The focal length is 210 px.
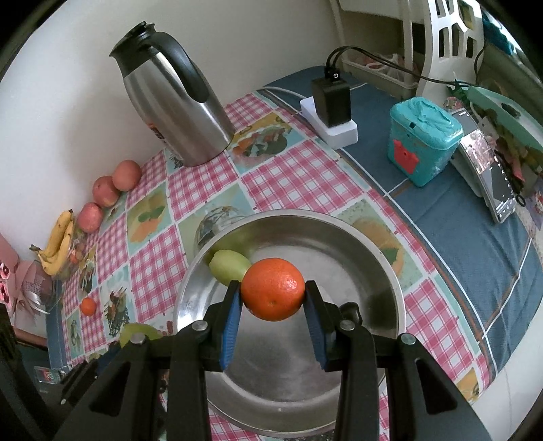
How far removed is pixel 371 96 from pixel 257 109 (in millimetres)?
224

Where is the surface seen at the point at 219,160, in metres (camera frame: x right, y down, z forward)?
(-0.085, -0.122, 0.324)

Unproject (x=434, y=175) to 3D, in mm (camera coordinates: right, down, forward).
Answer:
(217, -77, 205)

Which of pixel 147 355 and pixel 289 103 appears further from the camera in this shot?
pixel 289 103

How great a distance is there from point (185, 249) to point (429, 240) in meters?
0.304

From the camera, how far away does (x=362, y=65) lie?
13.27 inches

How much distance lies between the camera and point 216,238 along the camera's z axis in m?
0.221

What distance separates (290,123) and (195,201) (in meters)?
0.198

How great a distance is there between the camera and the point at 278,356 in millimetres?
182

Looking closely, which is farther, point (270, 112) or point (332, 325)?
point (270, 112)

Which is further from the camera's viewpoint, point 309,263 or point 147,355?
point 309,263

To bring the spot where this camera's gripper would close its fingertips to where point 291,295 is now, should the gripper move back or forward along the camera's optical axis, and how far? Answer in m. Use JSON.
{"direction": "back", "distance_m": 0.027}

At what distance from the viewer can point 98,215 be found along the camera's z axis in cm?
37.5

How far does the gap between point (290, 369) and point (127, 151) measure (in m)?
0.520

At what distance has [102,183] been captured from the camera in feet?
1.162

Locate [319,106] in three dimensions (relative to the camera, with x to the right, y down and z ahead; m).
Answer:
(0.064, -0.165, 0.229)

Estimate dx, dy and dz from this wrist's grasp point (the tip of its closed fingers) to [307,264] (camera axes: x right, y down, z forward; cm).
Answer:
(3.7, -0.5, 8.3)

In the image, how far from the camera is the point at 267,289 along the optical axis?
4.01 inches

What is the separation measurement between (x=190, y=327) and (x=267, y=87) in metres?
0.466

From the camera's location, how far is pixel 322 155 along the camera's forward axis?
10.35 inches

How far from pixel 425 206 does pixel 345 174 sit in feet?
0.358

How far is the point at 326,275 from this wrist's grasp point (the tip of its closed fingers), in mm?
91

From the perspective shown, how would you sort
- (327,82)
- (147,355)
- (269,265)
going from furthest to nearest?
1. (327,82)
2. (269,265)
3. (147,355)

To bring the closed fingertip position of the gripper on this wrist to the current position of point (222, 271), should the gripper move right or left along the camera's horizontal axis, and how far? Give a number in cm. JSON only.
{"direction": "left", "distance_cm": 4.9}

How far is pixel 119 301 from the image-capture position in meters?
0.273

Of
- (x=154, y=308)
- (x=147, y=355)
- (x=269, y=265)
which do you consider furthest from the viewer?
(x=154, y=308)

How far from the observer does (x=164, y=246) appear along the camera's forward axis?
28.4cm
